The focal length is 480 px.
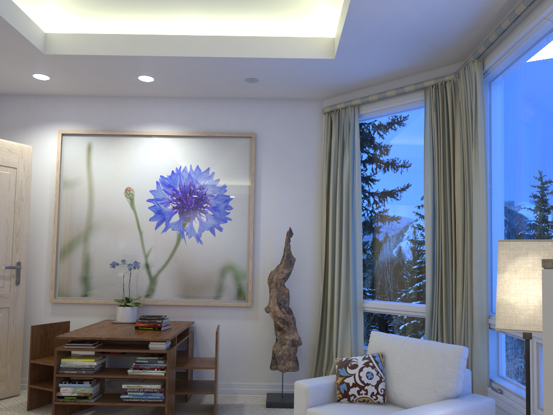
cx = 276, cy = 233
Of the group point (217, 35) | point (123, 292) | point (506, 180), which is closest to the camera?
point (506, 180)

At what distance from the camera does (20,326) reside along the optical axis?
383cm

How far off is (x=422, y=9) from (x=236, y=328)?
2.69 m

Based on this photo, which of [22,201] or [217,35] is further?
[22,201]

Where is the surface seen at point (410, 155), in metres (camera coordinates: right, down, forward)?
(1.00, -0.58, 3.59)

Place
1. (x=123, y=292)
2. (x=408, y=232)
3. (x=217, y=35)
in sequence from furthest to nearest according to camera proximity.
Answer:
1. (x=123, y=292)
2. (x=408, y=232)
3. (x=217, y=35)

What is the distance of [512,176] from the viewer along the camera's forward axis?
2.71 m

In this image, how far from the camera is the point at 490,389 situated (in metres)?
2.74

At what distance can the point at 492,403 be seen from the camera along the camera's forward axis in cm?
236

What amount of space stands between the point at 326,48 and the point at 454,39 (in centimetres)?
82

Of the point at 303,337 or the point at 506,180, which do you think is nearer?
the point at 506,180

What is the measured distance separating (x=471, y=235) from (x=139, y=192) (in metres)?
2.63

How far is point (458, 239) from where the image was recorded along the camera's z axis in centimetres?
310

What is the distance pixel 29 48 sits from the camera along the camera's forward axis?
3.20 metres

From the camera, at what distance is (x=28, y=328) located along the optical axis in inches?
158

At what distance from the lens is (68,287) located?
4011 mm

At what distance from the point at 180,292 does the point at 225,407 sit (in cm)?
100

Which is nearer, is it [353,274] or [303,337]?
[353,274]

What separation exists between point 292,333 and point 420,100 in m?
1.98

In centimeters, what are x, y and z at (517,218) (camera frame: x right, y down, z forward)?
(133, -8, 264)

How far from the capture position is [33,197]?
4068mm

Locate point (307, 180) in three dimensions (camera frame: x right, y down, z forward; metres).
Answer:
(0.26, -0.45, 4.06)

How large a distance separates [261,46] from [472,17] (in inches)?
52.9
